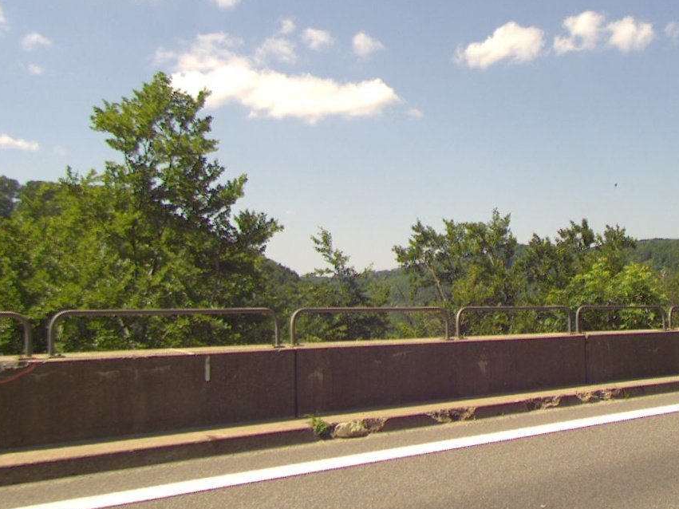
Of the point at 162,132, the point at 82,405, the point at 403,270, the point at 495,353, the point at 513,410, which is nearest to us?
the point at 82,405

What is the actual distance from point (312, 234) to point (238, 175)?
10.2 feet

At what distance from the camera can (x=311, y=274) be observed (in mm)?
18020

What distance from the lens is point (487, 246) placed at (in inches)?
868

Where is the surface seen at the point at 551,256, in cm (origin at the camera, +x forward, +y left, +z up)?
(1985, -543, -5)

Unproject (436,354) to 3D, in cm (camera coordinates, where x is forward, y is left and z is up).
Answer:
(955, -119, -118)

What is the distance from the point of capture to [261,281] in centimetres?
1849

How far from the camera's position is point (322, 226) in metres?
17.5

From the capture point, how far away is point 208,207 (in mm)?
15231

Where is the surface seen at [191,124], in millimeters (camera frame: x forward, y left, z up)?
(15766, 2821, 2401)

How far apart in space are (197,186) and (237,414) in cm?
825

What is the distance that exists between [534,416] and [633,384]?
2654 millimetres

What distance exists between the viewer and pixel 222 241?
14251 mm

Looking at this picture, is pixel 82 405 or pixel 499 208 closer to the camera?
pixel 82 405

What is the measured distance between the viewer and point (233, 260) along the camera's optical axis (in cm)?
1518

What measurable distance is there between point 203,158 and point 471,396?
797cm

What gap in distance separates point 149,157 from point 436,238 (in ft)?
30.8

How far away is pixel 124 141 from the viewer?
14.3 meters

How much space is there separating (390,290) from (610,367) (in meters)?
7.15

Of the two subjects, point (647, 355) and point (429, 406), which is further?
point (647, 355)

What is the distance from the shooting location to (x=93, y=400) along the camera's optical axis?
282 inches

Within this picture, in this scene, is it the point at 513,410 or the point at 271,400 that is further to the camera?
the point at 513,410

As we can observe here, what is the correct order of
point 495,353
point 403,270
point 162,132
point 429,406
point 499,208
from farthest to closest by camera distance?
1. point 499,208
2. point 403,270
3. point 162,132
4. point 495,353
5. point 429,406
